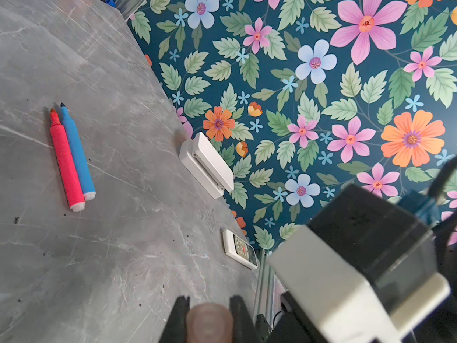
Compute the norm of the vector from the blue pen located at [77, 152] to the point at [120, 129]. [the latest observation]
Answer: Just about 123 millimeters.
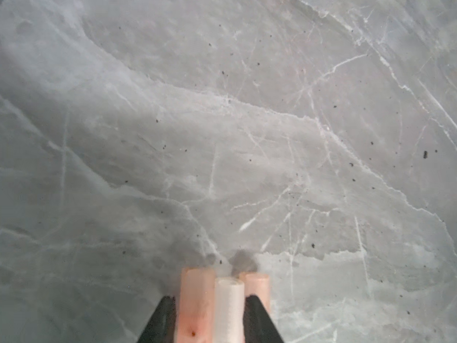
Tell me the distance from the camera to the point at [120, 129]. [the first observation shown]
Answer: Around 395 millimeters.
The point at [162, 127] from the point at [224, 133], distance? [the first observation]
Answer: Looks like 203 millimeters.
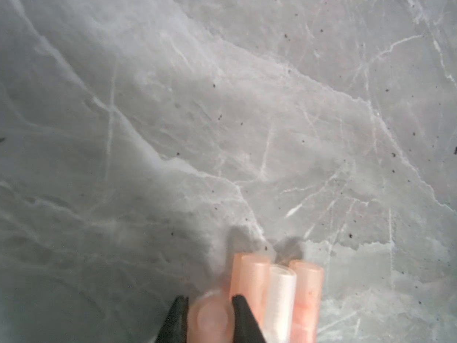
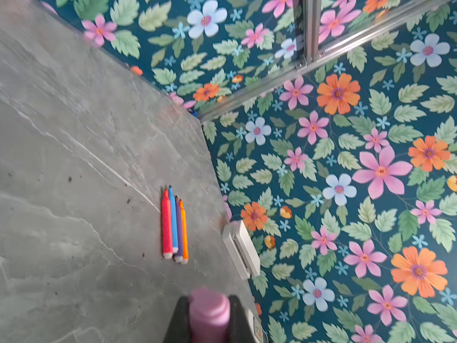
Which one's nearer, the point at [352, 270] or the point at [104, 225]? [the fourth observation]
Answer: It's the point at [104, 225].
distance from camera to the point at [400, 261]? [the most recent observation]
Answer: About 705 millimeters.
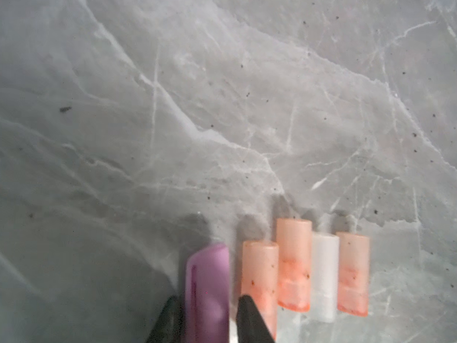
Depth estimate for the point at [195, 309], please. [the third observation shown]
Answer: Its depth is about 88 millimeters.
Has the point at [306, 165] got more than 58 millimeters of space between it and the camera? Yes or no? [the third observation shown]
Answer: yes
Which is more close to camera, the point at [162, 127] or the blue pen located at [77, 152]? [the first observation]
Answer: Pretty sure it's the blue pen located at [77, 152].
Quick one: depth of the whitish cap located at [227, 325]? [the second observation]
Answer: About 109 millimeters.
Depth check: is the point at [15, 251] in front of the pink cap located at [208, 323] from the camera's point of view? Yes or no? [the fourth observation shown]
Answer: no
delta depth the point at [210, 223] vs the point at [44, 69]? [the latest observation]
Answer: Roughly 26 millimeters.
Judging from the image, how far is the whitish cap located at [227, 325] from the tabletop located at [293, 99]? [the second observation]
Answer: My estimate is 124 millimeters.
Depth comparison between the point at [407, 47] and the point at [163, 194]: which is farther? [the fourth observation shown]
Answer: The point at [407, 47] is farther.
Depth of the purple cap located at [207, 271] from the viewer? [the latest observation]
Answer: Estimated at 93 millimeters.
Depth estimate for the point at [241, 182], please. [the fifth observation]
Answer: 113 millimeters or so.
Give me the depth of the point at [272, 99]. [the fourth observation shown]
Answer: Roughly 838 millimeters from the viewpoint.
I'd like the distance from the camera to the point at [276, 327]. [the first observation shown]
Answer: I'd estimate 150 millimeters.
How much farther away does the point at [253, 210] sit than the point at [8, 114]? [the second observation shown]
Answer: Around 44 millimeters, I think.
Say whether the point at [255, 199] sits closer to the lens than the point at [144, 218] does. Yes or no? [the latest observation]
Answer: no
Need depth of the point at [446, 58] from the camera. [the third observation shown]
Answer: Close to 201 millimeters.
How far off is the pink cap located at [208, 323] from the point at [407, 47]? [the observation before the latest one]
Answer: It's about 916 millimeters.
